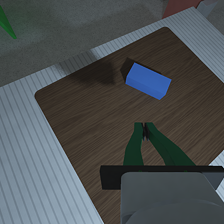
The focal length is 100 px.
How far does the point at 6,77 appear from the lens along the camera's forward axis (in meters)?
1.174

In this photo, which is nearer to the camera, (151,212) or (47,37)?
(151,212)

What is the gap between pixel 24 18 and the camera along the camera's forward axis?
4.561 feet

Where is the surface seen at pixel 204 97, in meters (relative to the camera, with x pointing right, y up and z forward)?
(0.282, 0.043, 0.283)

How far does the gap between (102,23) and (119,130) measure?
1629 millimetres

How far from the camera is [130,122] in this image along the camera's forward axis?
0.272 m

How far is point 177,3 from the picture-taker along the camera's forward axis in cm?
109.9

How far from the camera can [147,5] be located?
1.442 m

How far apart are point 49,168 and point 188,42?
22.25 inches

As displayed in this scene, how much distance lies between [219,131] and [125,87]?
293 millimetres

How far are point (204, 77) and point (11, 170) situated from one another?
57.2 centimetres

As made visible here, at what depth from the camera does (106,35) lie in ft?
4.268

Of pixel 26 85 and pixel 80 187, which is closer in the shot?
pixel 80 187

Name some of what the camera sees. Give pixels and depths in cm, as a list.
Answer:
- block (147,81): 26.2 cm

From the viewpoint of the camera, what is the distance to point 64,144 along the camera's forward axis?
26.4 centimetres

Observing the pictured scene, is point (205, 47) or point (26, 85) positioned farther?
point (205, 47)

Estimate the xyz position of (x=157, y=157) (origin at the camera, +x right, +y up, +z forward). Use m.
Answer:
(0.115, -0.114, 0.246)

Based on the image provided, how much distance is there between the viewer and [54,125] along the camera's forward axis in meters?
0.277
